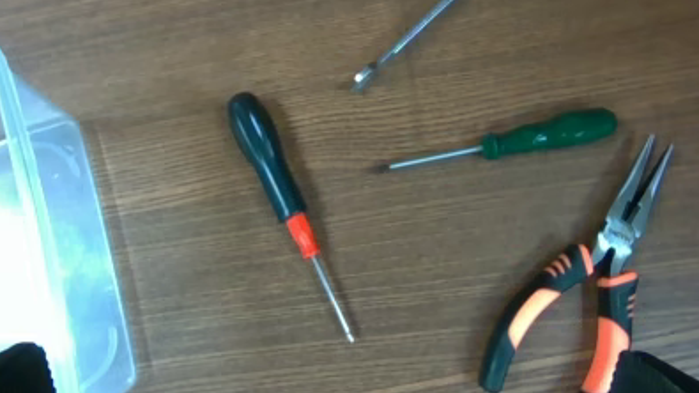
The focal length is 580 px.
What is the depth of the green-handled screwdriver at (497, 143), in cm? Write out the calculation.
True span ≈ 12.8 cm
Endpoints: (382, 167), (614, 120)
Apparent span = sqrt((614 - 382)^2 + (167 - 120)^2) = 237 px
Depth = focal length * true span / apparent span = 580 * 12.8 / 237 = 31.3 cm
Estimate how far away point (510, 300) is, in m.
0.31
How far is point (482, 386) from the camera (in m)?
0.29
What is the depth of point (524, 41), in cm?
33.7
